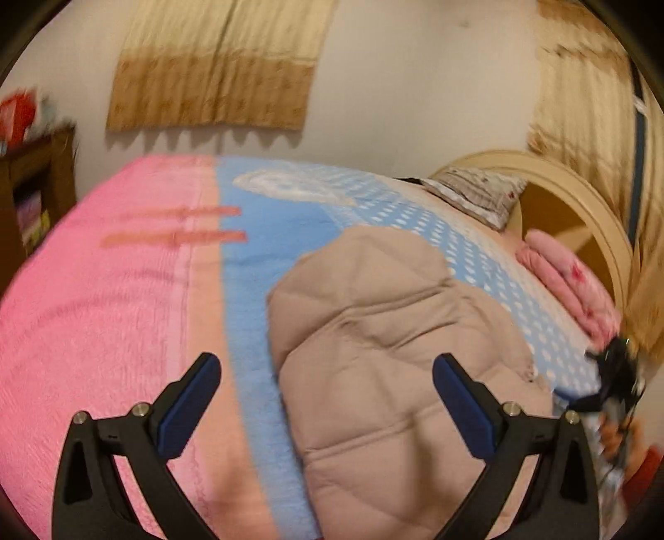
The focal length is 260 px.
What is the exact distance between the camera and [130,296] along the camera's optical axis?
0.871 feet

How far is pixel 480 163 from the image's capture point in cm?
125.1

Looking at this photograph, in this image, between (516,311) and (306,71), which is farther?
(306,71)

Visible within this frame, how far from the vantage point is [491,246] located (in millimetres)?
763

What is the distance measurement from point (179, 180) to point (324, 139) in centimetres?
148.0

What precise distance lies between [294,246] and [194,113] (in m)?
1.614

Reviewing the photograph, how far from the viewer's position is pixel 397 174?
2.182 metres

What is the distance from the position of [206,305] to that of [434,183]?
52.16 inches

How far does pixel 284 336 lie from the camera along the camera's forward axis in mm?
203

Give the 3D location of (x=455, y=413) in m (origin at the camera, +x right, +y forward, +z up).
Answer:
(0.052, 0.080, -0.052)

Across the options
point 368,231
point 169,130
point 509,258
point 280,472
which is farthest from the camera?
point 169,130

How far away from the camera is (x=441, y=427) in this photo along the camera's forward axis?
0.386ft

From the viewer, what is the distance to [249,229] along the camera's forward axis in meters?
0.473

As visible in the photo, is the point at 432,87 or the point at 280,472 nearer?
the point at 280,472

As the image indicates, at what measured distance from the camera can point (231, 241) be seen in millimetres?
421

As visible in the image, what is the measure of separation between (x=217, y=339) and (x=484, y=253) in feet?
2.508

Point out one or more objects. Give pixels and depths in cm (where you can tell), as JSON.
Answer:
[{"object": "beige quilted puffer jacket", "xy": [394, 353]}, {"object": "bedspread", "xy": [104, 299]}, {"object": "folded pink blanket", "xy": [569, 283]}, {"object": "patterned pillow", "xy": [477, 197], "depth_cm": 110.1}, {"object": "headboard", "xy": [581, 216]}]

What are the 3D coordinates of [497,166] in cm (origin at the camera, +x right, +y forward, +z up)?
(103.1, 113.1, 68.3)
